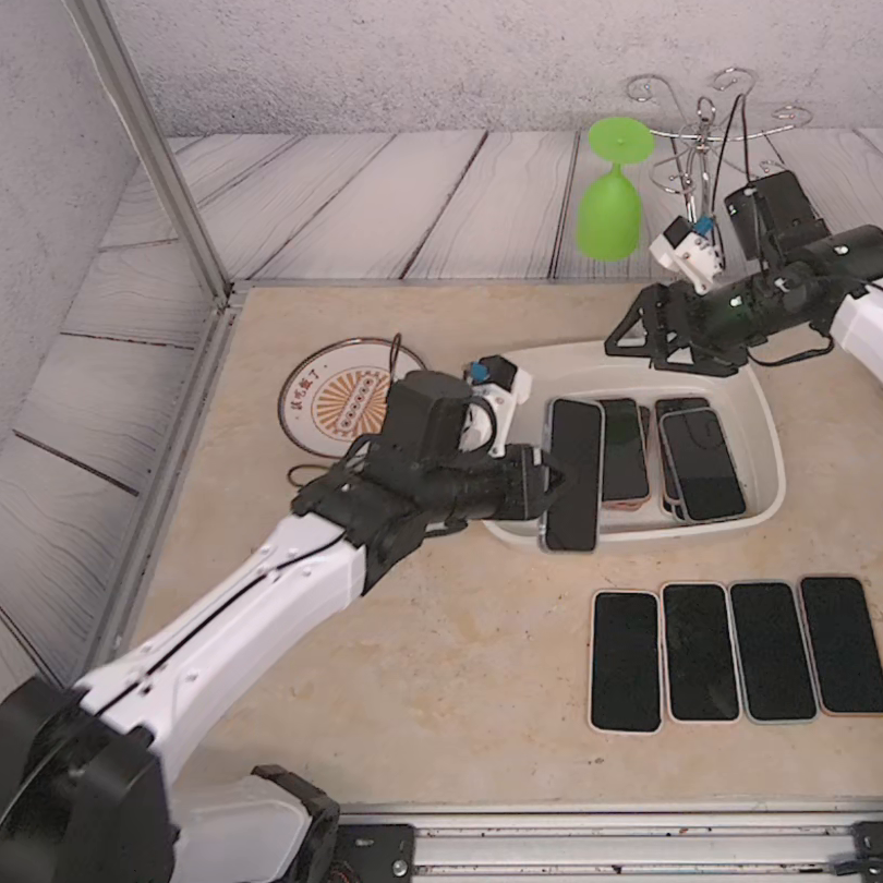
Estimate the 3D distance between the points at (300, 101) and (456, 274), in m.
0.342
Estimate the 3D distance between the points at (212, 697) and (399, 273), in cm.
86.2
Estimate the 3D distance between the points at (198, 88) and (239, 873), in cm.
85.6
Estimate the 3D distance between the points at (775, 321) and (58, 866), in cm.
59.7
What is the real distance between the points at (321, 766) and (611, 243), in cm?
64.4
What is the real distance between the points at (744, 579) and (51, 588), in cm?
75.1
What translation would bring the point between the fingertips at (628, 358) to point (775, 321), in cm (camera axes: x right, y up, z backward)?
11.8, 3.4, 11.1
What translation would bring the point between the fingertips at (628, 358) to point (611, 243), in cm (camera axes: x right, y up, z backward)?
-0.7, 13.6, -18.3
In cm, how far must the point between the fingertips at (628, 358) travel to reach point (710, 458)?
23.9
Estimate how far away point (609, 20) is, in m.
0.968
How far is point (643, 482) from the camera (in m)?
0.981
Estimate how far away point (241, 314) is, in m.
1.221
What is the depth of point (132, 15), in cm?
95.5
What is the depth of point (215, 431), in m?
1.079
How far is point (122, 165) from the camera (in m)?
1.034
